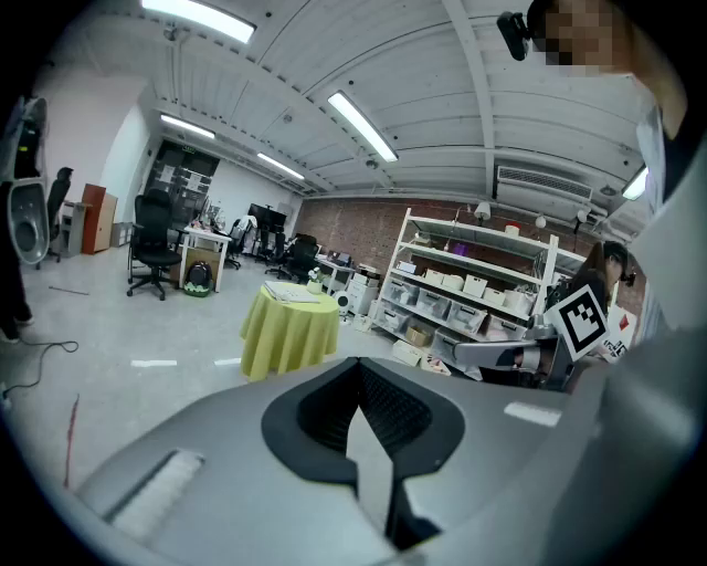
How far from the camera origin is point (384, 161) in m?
2.678

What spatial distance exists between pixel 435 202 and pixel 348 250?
2.118 m

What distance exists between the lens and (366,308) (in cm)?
303.8

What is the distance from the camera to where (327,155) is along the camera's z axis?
296.3cm

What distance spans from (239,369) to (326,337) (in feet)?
2.394

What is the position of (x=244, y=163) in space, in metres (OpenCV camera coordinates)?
(-3.024, -3.093, 3.518)

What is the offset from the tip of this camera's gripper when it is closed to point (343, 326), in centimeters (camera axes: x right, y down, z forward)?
(-19.4, 66.4, 222.1)

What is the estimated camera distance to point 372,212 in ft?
11.790

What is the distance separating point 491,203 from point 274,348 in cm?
318.6

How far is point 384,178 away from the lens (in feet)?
10.153

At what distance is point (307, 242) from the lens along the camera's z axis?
329.9cm

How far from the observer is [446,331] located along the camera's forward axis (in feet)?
6.333

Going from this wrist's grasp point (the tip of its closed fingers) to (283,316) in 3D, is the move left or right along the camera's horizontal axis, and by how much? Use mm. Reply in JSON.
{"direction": "left", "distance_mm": 371}

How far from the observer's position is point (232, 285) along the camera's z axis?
7.516 feet

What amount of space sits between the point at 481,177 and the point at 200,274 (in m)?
4.109

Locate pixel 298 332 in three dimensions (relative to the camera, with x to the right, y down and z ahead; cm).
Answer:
(-29.3, 28.6, 80.9)

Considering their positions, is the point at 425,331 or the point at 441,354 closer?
the point at 441,354

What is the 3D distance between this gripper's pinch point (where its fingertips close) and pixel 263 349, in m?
0.890

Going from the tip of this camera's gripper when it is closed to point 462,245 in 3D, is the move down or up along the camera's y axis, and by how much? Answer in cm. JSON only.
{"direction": "up", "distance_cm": 45.4}

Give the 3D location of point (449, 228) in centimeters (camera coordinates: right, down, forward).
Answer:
(129.3, -67.4, 210.2)

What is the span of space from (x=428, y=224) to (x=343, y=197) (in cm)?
268.4

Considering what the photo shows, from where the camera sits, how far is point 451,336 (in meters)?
1.780

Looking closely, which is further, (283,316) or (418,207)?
(418,207)

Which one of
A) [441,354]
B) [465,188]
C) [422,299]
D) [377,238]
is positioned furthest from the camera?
[377,238]

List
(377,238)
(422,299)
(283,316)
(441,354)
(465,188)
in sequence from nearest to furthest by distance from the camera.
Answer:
(283,316)
(441,354)
(422,299)
(465,188)
(377,238)

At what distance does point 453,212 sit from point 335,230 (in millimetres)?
2805

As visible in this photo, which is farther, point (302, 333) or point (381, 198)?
point (381, 198)
